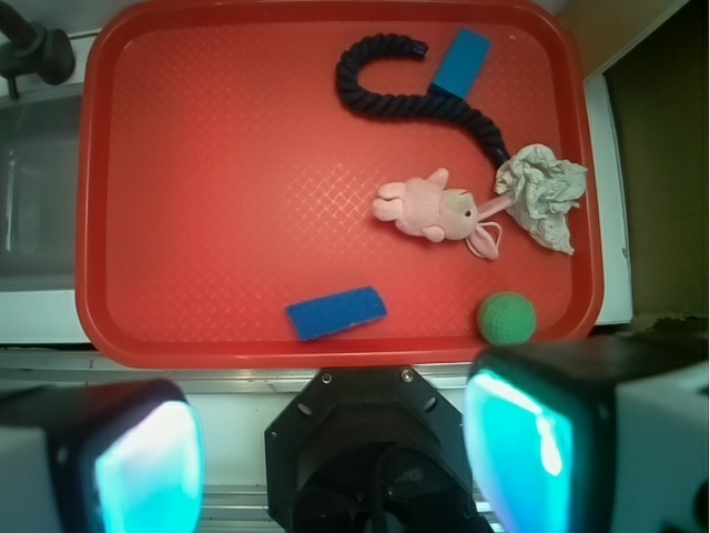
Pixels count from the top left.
How far does the blue sponge at (462, 61) lie from the point of view of this shot?
28.8 cm or so.
What's the depth to the bunny at (427, 209)?
About 26.2 cm from the camera.
Say the depth of the green ball at (507, 317).
25.1 cm.
From the camera, how far is the white paper at (544, 191)?
26.5 cm or so.
Taking depth into account, what's the distance between the blue sponge at (462, 61) and the spot at (113, 36)?
Approximately 29.0 cm.
